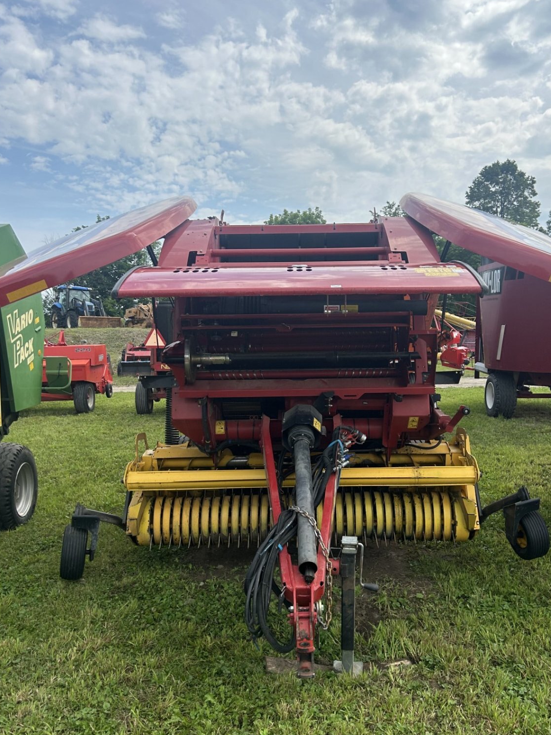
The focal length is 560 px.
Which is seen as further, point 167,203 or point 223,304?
point 167,203

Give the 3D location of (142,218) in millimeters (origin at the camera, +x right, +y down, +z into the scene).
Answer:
(-862, -966, 3678)

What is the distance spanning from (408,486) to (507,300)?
6.17 meters

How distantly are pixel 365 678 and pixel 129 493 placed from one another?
1912mm

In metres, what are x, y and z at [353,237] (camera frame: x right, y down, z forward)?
(0.64, -1.07, 4.58)

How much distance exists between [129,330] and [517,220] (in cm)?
4248

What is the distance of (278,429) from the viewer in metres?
3.90

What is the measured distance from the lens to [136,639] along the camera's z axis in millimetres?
2743

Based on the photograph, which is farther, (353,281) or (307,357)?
(307,357)

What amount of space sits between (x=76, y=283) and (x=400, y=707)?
4553 centimetres

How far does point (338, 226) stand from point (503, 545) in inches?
108

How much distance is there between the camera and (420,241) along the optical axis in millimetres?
3843

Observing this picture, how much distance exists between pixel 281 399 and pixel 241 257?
109 centimetres

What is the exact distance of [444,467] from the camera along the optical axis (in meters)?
3.47

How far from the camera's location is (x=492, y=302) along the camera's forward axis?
930 cm

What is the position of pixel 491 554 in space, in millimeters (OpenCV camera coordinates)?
(1464, 1263, 3671)

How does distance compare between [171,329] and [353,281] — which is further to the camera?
[171,329]

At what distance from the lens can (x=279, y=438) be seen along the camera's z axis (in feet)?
13.0

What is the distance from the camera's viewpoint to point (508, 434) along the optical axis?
761cm

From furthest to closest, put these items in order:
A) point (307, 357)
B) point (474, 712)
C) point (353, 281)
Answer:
1. point (307, 357)
2. point (353, 281)
3. point (474, 712)

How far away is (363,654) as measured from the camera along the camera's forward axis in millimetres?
2595

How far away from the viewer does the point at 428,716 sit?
2154mm

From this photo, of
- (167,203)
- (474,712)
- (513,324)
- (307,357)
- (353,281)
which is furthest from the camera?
(513,324)
